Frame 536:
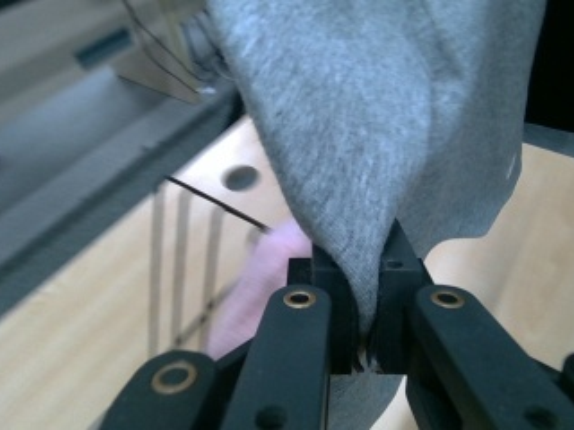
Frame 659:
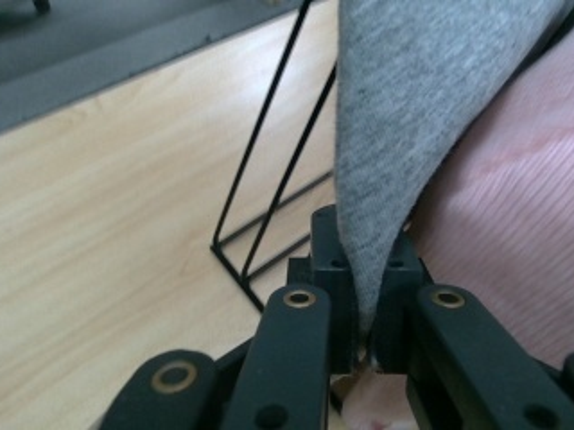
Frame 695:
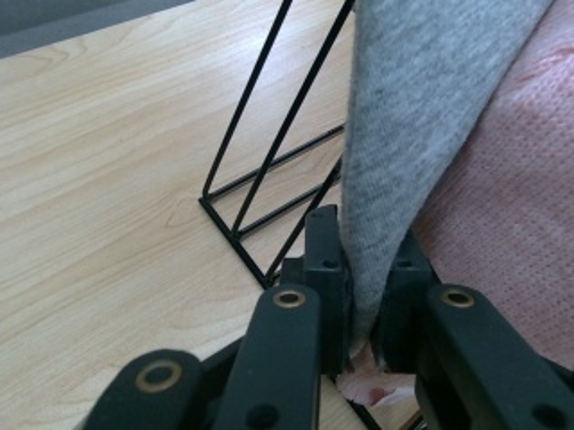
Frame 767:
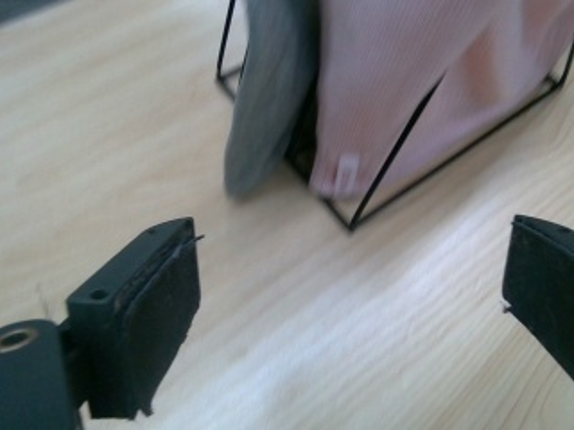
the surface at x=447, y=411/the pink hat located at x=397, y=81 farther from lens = surface at x=447, y=411
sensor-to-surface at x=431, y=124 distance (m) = 0.2
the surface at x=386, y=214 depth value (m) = 0.2
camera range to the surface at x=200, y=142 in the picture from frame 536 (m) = 1.5
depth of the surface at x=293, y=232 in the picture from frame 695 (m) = 0.2
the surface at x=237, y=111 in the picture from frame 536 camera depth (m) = 1.5
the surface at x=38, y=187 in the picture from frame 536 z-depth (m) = 1.5
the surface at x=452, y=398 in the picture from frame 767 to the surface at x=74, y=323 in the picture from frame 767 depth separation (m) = 0.1
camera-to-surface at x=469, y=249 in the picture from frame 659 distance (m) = 0.1
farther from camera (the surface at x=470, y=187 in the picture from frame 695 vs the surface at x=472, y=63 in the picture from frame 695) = surface at x=470, y=187 in the picture from frame 695
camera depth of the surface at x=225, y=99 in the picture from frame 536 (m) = 1.7
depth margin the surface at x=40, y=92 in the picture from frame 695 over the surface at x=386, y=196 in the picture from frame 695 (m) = 0.2
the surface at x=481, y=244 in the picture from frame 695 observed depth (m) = 0.1
